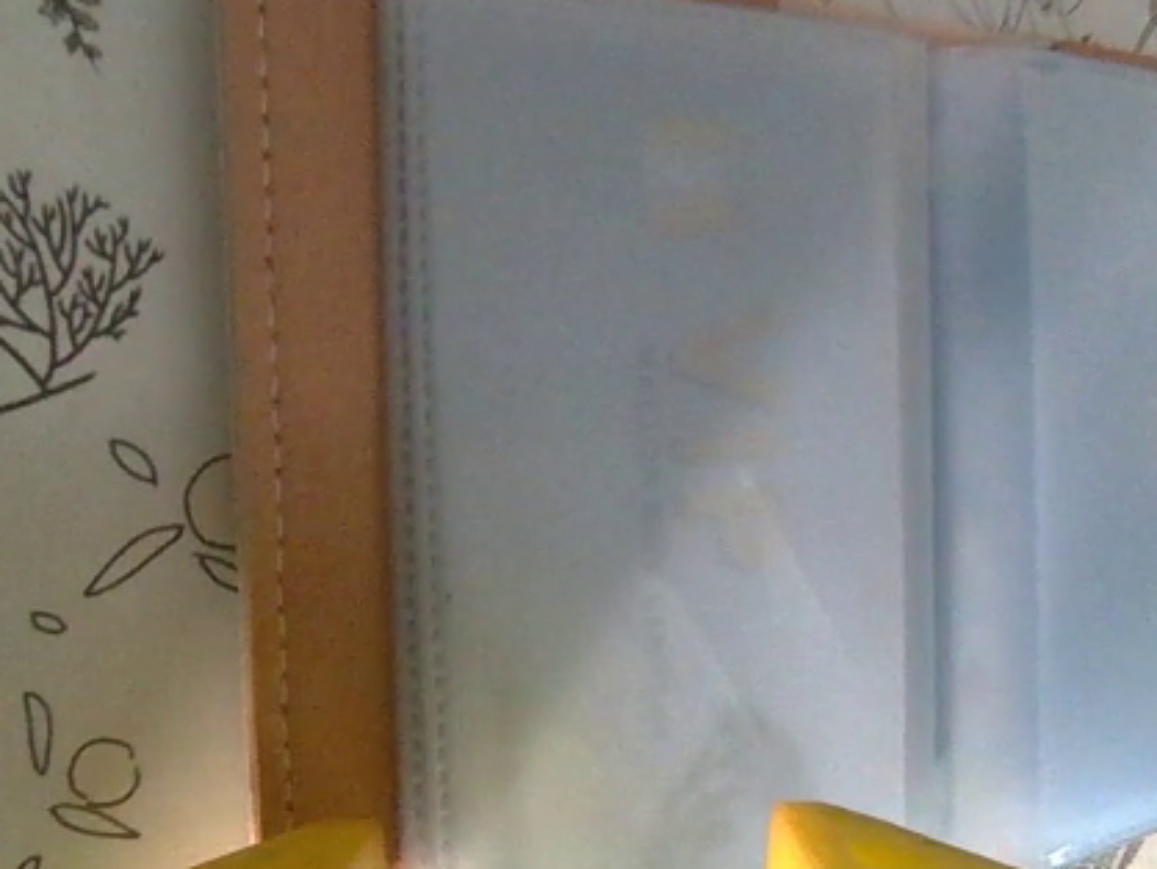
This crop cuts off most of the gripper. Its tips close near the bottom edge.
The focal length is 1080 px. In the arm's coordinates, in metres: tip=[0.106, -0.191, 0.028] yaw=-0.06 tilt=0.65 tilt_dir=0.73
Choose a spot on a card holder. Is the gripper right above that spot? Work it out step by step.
Card holder: pixel (770, 471)
Spot straight below the gripper: (534, 834)
Gap right in the image ≈ 0.026 m
Gap up in the image ≈ 0.034 m
Image right, in the arm's axes = (cos(yaw), sin(yaw)) = (cos(-0.06), sin(-0.06)) = (0.998, -0.060)
Image up, in the arm's axes = (-sin(yaw), cos(yaw)) = (0.060, 0.998)
Move = gap right · image right + gap up · image up = 0.026 · (0.998, -0.060) + 0.034 · (0.060, 0.998) = (0.028, 0.032) m
Target = tip + move = (0.106, -0.191) + (0.028, 0.032) = (0.134, -0.159) m
Length of the move = √(0.028² + 0.032²) = 0.043 m
Lined up (within 0.02 m)? 0.043 ≥ 0.02, so no
